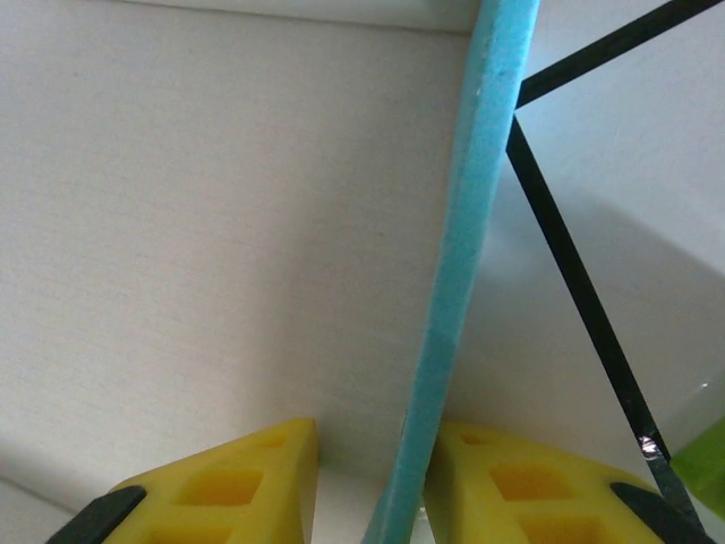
Question: At what distance from the camera does point <303, 160> appear? Measure in inches.
Answer: Around 3.5 inches

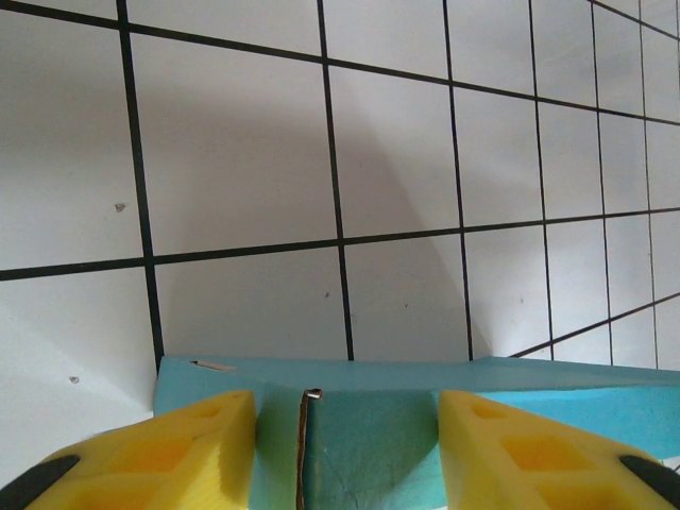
Question: At what distance from the camera does point <238, 270> appear? Measure in inches.
Answer: Around 8.0 inches

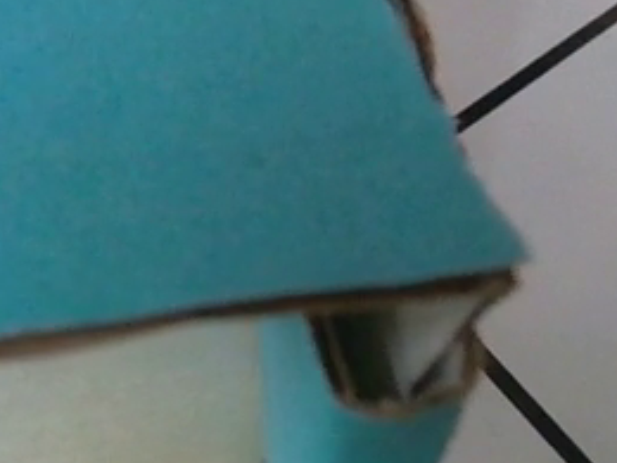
Question: At what distance from the camera does point <276, 262> appear? Measure in inches.
Answer: Around 1.6 inches

